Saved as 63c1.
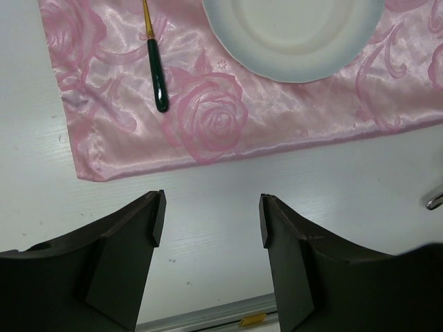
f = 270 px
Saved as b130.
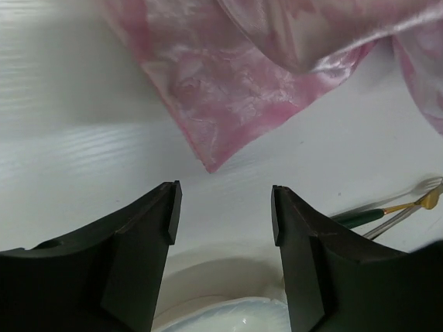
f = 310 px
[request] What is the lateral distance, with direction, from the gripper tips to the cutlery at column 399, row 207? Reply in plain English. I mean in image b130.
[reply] Relative to the jaws, the side-to-side position of the cutlery at column 399, row 207 is 17.8 cm right.
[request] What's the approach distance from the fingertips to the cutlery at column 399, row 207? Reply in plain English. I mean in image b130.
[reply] Measured along the approach axis, the fingertips are short of the cutlery at column 399, row 207 by 8.1 cm.
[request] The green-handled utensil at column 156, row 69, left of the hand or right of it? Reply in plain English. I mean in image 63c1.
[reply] The lateral correction needed for the green-handled utensil at column 156, row 69 is to the left.
